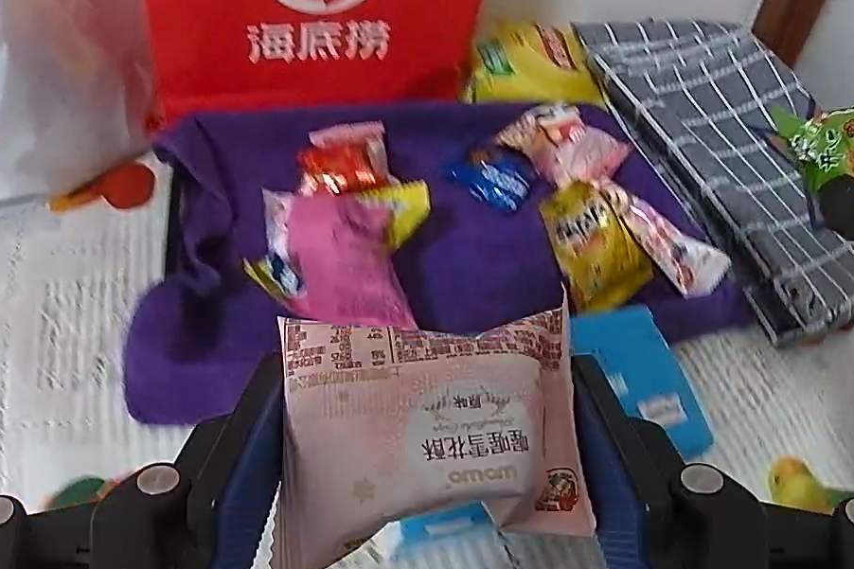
If they were exactly equal in size, which would fill less of the frame: the blue packet @ x=493, y=173 or the pink snack packet @ x=399, y=421?
(a) the pink snack packet
(b) the blue packet
-> (b)
Does `assert z(the blue packet @ x=493, y=173) >= z(the pink snack packet @ x=399, y=421)` pass, with z the distance along the camera's optical axis?
(a) no
(b) yes
-> (b)
In pixel coordinates where y counts downward from the top row, which of the pink snack packet @ x=399, y=421 or the blue packet @ x=493, y=173 has the larger y value?
(a) the pink snack packet
(b) the blue packet
-> (a)
